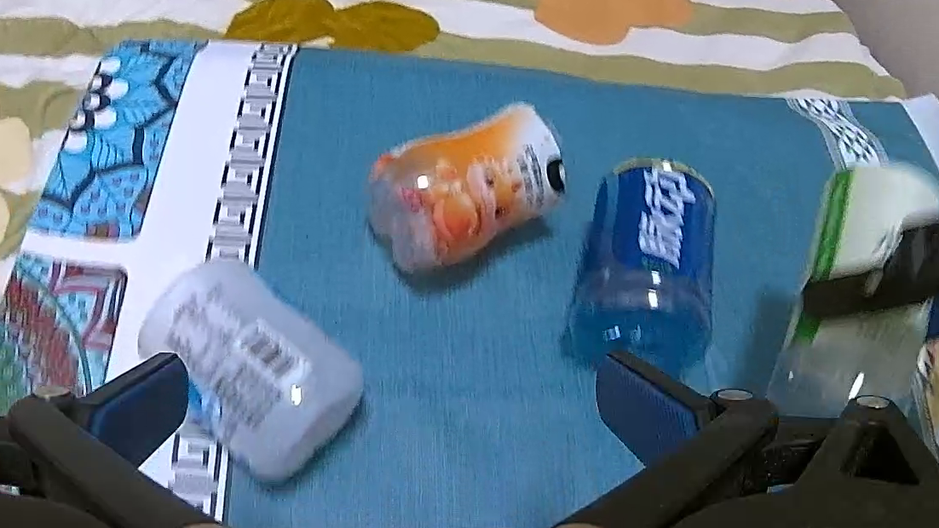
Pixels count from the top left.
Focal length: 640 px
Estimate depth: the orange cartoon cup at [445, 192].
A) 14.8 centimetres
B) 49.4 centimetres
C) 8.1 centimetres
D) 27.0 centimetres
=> D) 27.0 centimetres
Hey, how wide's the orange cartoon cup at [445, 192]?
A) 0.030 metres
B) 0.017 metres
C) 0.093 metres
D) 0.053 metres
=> D) 0.053 metres
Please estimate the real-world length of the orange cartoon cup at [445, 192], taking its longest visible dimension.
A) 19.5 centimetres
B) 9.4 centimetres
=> B) 9.4 centimetres
